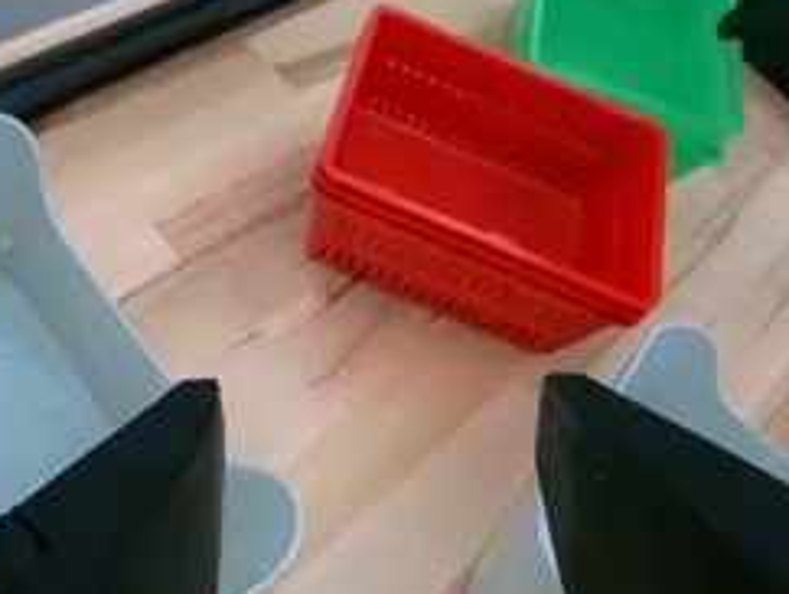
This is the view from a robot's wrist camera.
> If you counted objects on each side of the photo's vertical midline, which side's count, left or right, would include the green basket seen at x=624, y=4?
right
> Suppose the planner flips the frame vertically. Which side, right or left, holds the green basket seen at x=624, y=4?
right
